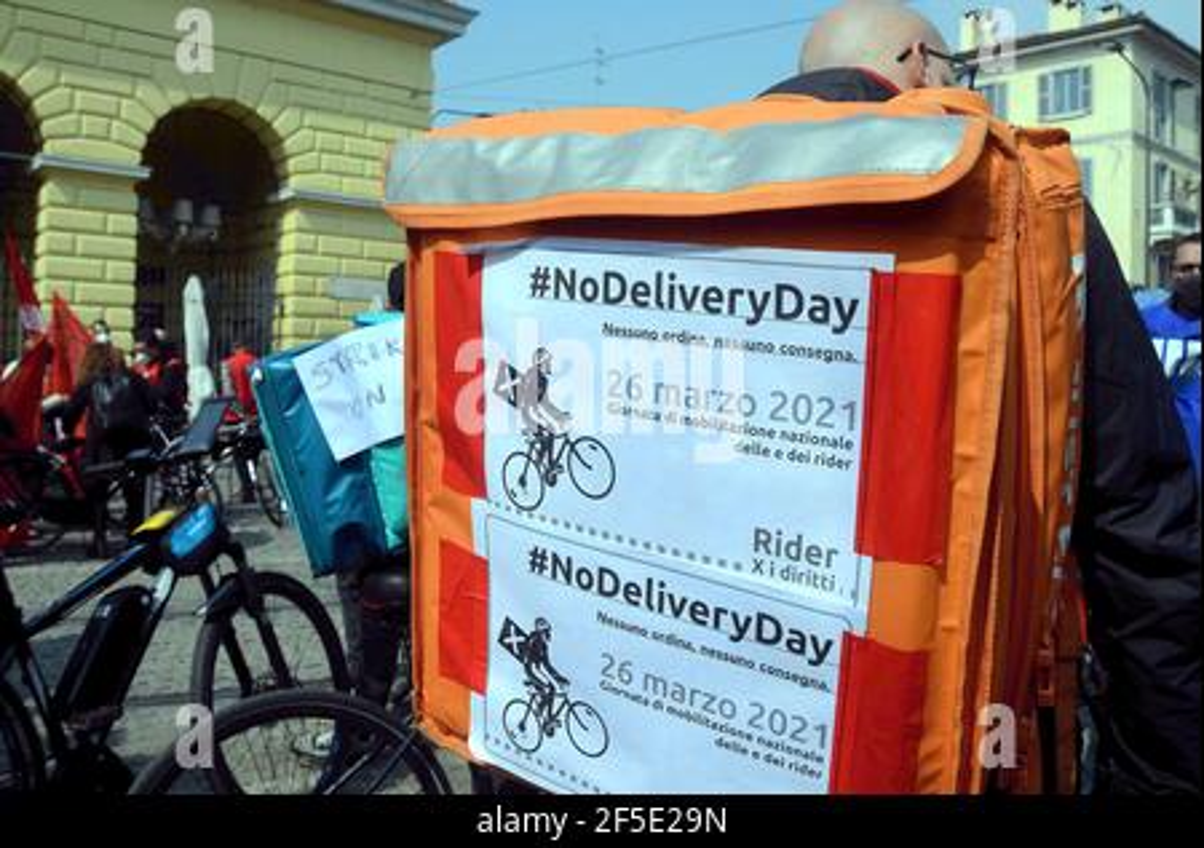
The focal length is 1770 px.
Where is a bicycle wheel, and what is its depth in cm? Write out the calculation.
Pixel: (301, 753)
Endpoints: (140, 774), (426, 747)
Size in pixels = √((426 − 140)² + (774 − 747)²) = 287 px
Actual size ≈ 68.9 cm
Depth = focal length × actual size ÷ size in pixels = 1770 × 68.9 ÷ 287 = 424.9 cm
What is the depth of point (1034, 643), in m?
2.922
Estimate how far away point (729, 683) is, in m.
2.989
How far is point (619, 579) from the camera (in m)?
3.084
